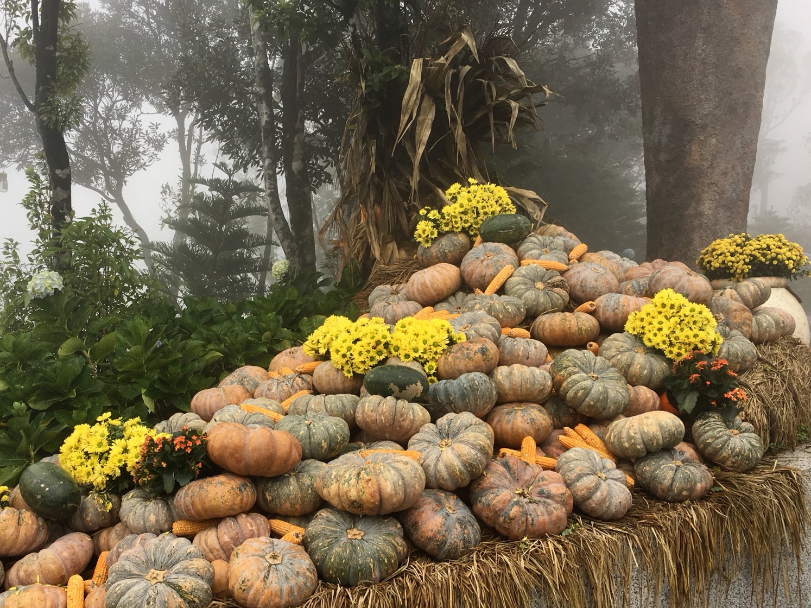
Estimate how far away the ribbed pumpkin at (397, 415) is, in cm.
257.0
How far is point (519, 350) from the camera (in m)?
2.89
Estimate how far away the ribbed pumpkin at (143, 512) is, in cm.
226.6
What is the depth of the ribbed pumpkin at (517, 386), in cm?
276.0
